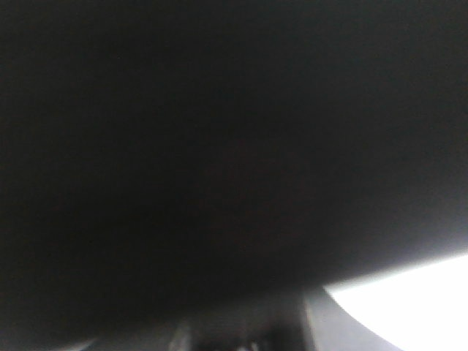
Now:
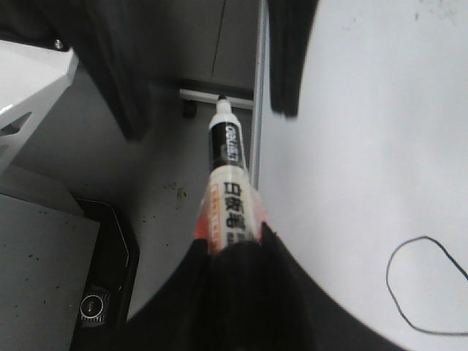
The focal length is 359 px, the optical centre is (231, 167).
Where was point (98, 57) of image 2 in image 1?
moved
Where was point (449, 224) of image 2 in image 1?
out of view
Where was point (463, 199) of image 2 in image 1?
out of view
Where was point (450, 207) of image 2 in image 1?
out of view
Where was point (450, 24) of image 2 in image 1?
out of view
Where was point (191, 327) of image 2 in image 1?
on the gripper
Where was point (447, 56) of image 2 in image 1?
out of view
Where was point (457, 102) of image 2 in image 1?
out of view
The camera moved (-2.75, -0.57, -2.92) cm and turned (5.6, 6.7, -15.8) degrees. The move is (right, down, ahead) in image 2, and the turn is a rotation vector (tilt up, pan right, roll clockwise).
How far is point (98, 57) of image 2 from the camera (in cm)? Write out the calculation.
Match in image 1: it moved, so can't triangulate
Depth ~ 11.7 cm
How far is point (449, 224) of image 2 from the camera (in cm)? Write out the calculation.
Match in image 1: out of view, so can't triangulate
Depth ~ 28.1 cm
